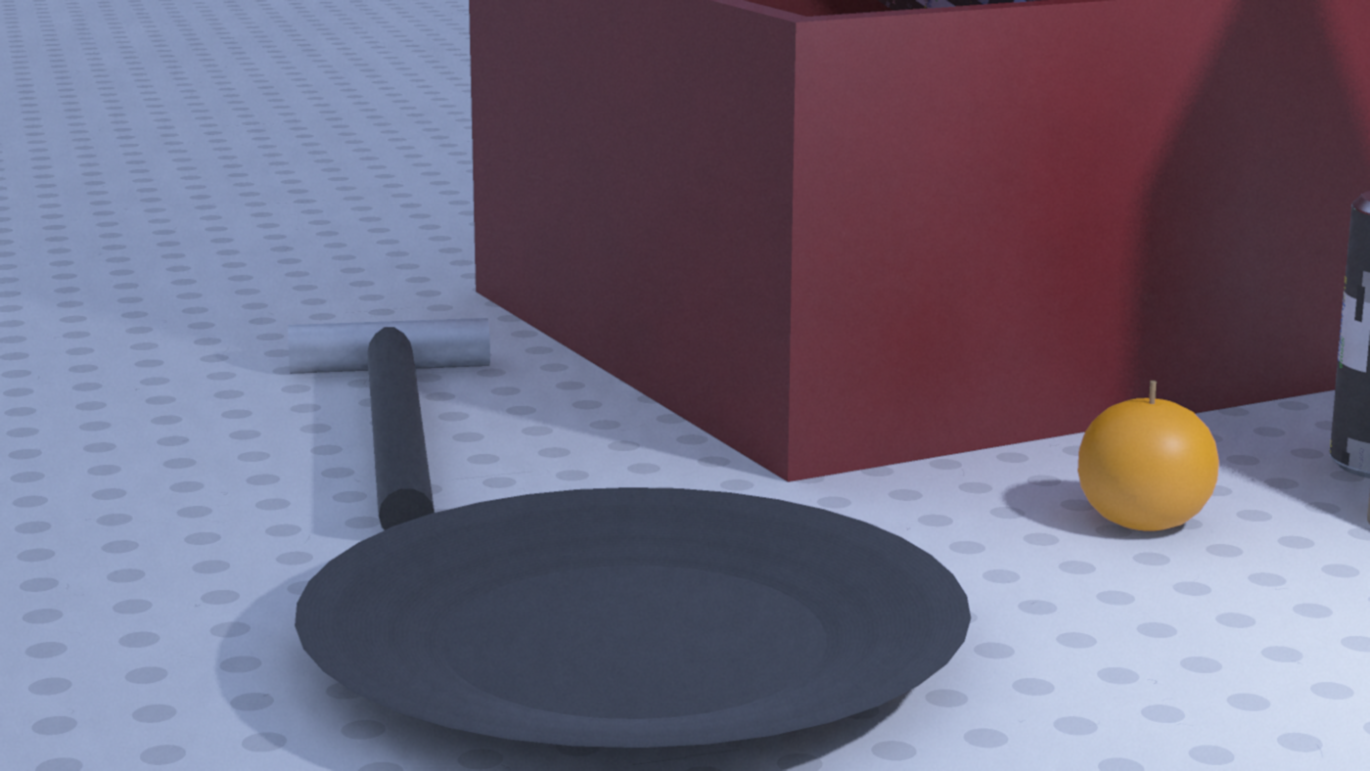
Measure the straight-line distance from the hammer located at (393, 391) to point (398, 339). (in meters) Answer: Looks like 0.100 meters.
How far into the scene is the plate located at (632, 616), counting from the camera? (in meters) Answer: The camera is 0.937 meters from the plate located at (632, 616).
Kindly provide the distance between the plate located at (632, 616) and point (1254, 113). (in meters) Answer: Roughly 0.457 meters in a straight line.
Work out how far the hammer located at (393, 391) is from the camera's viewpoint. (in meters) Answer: Its depth is about 1.159 meters.
